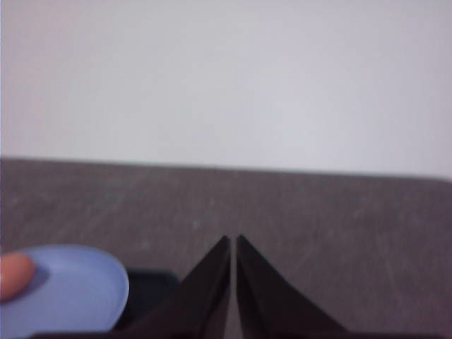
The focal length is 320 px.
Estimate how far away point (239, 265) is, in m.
0.099
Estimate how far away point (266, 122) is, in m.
0.713
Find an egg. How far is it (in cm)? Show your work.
Position in the image: (16, 265)
Edge pixels: (17, 252), (17, 294)
Apparent size = 294 - 252 = 42 px
True size ≈ 4.5 cm
Distance from the camera = focal length · true size / apparent size = 320 · 4.5 / 42 = 34.3 cm
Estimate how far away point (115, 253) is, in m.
0.432
